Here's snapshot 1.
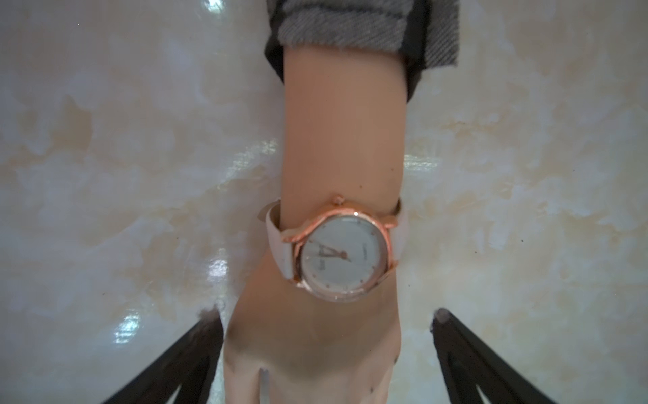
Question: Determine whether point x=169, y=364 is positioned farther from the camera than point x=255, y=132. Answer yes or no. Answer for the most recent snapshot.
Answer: No.

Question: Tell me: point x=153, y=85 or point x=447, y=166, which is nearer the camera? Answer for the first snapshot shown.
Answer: Point x=153, y=85.

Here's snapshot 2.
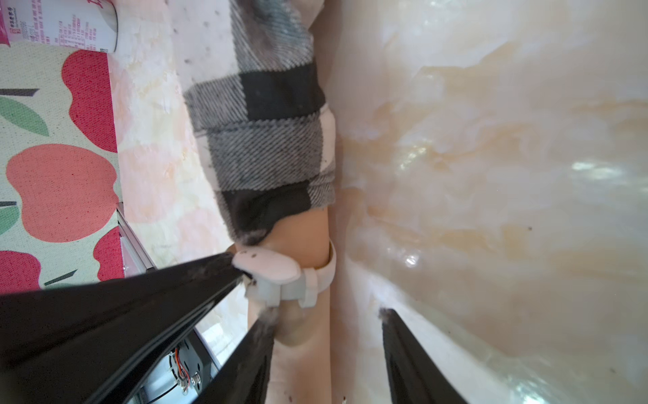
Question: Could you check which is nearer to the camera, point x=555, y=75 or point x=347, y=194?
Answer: Point x=555, y=75.

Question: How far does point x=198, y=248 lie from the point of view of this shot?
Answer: About 24.0 centimetres.

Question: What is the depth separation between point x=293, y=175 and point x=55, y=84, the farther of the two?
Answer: About 30.3 centimetres.

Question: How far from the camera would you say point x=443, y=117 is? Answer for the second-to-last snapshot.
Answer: About 12.1 centimetres.

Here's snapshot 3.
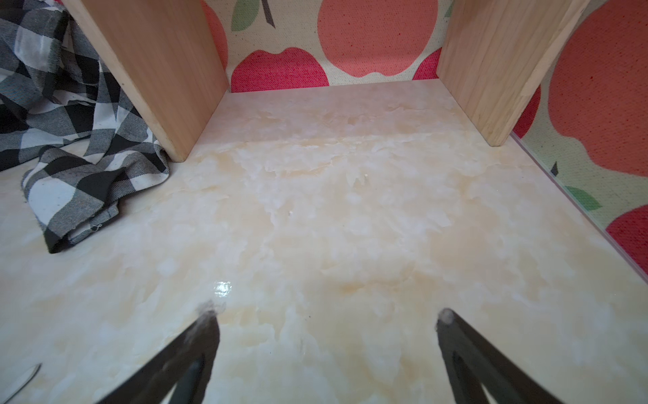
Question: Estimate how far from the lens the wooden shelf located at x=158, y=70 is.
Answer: About 24.7 centimetres.

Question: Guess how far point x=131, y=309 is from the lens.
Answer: About 17.7 centimetres.

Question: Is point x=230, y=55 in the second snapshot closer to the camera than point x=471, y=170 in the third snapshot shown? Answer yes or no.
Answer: Yes.

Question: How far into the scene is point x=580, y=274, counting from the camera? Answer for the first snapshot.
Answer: About 15.4 centimetres.

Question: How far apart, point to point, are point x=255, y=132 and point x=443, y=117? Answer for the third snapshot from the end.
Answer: About 9.8 centimetres.

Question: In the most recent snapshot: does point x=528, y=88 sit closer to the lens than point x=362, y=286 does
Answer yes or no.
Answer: No.

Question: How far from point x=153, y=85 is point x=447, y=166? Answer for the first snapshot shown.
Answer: About 15.0 centimetres.

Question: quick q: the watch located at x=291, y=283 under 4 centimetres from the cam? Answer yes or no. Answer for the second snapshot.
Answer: No.

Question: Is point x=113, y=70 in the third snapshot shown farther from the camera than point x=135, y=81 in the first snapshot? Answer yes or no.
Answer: Yes.

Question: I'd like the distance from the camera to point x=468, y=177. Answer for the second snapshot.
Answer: About 8.3 centimetres.

